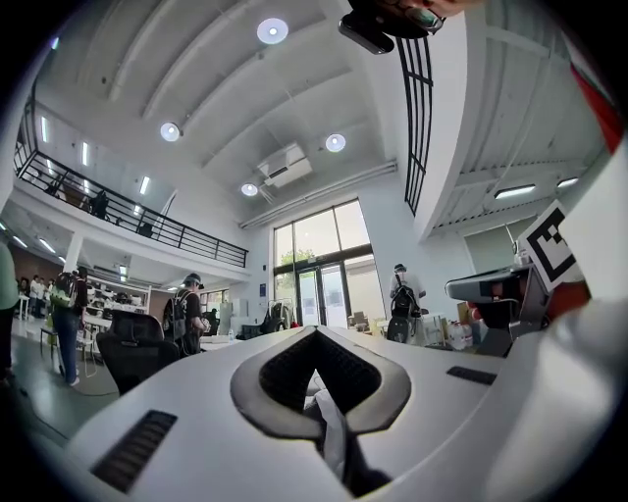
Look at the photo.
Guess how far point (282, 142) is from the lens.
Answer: approximately 413.8 cm
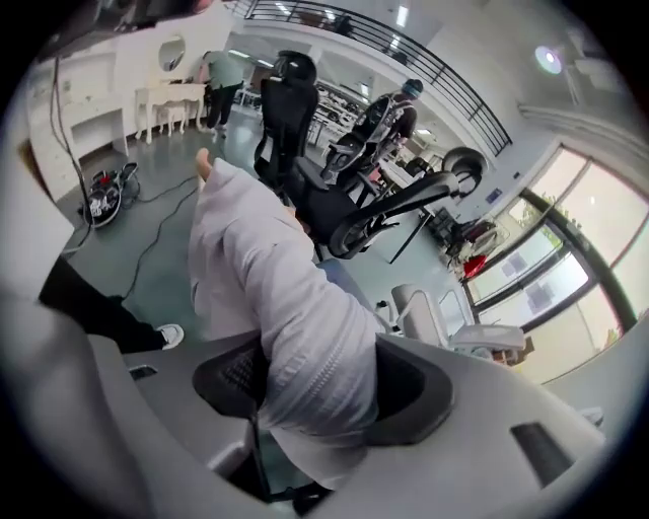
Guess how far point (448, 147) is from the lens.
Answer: approximately 417.8 cm
